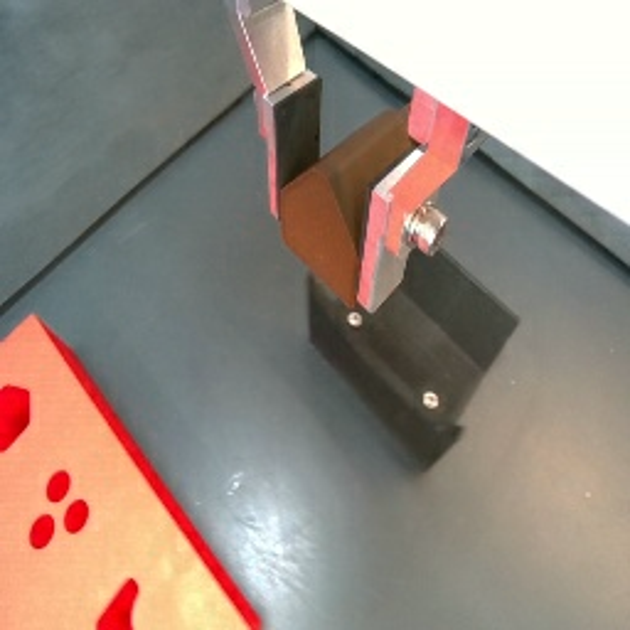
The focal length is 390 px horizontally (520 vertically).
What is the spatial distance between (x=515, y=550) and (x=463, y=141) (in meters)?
0.251

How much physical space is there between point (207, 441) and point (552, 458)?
259 millimetres

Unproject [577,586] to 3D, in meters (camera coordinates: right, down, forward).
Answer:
(0.179, 0.134, 0.254)

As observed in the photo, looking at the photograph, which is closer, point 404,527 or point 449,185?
point 404,527

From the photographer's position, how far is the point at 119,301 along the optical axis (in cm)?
34.0

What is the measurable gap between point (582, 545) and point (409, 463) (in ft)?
0.397

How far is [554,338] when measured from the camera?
31.7 cm

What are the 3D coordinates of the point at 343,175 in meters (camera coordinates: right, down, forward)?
(0.012, -0.035, 0.128)

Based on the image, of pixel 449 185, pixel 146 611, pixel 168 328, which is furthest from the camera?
pixel 449 185

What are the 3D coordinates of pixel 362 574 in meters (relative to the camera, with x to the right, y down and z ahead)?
(0.038, 0.131, 0.261)

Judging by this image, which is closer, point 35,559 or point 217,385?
point 35,559

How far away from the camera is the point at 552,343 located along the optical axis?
0.316m

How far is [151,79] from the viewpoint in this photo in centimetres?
37.1

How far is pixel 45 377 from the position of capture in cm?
26.3

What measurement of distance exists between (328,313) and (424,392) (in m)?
0.095

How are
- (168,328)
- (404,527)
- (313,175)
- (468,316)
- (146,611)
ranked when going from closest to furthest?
1. (313,175)
2. (146,611)
3. (404,527)
4. (468,316)
5. (168,328)

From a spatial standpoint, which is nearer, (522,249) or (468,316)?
(468,316)

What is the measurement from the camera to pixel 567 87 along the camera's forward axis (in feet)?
0.199

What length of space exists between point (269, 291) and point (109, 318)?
14.1 centimetres

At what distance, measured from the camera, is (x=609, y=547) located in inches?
10.31

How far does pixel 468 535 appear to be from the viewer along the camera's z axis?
26.7cm

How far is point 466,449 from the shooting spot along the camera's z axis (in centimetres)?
28.8

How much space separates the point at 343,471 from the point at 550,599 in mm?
148
